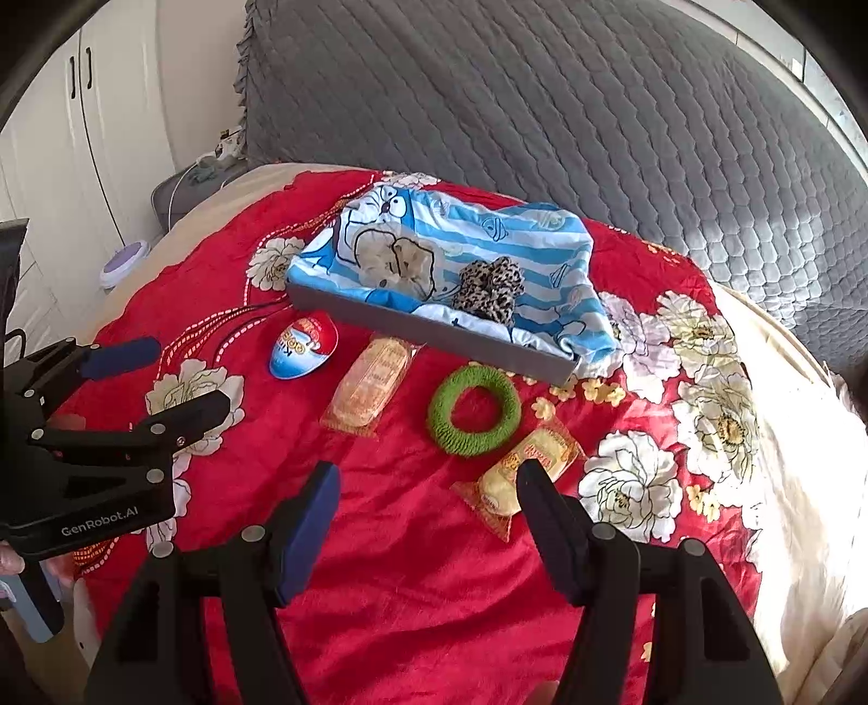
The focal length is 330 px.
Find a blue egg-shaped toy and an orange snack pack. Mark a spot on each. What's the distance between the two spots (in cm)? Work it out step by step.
Blue egg-shaped toy: pixel (304, 347), depth ≈ 27.7 cm
Orange snack pack: pixel (372, 388), depth ≈ 26.1 cm
Gap across the image ≈ 7.3 cm
Depth gap = 27.7 − 26.1 = 1.6 cm
Total distance = √(gap across the image² + depth gap²) = √(7.3² + 1.6²) = 7.5 cm
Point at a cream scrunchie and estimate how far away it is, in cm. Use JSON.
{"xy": [396, 261], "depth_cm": 34.5}
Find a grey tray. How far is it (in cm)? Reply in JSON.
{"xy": [429, 331], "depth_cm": 30.1}
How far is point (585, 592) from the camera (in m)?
0.060
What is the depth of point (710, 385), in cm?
28.8
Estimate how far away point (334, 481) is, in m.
0.111
